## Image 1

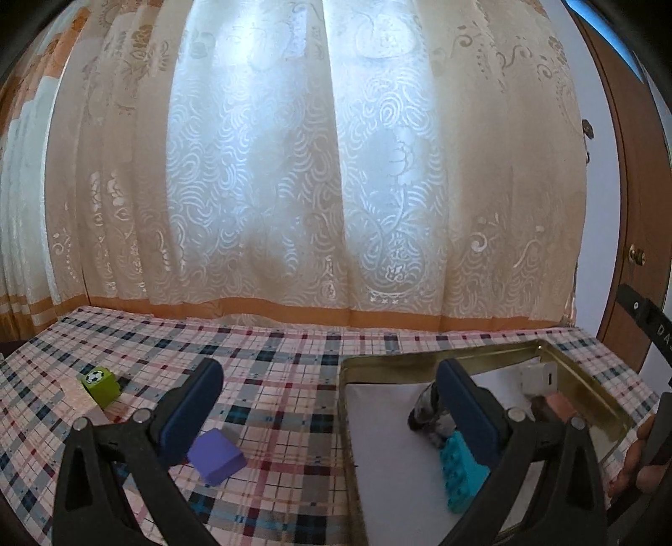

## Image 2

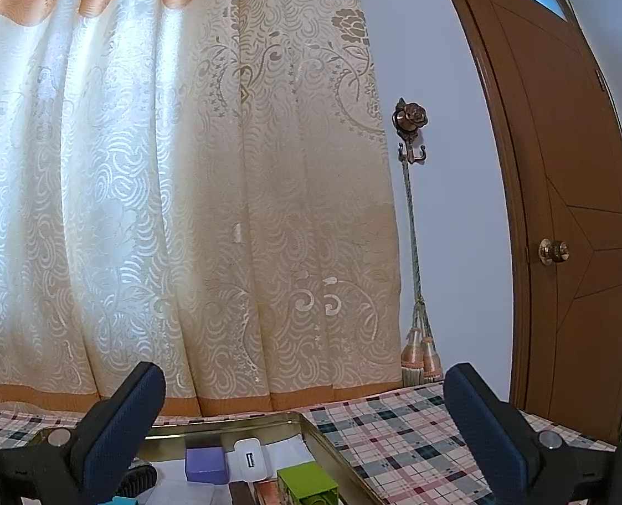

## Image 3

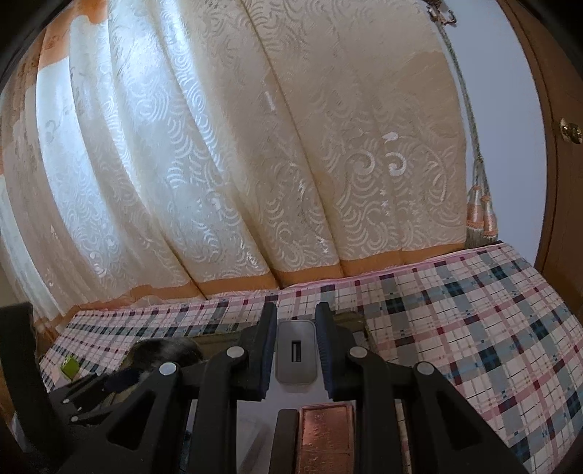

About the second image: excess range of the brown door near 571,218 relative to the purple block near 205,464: 45.4 centimetres
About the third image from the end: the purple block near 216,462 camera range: 14.7 centimetres
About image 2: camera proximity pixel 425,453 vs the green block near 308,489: The green block near 308,489
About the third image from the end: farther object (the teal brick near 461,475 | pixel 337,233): Pixel 337,233
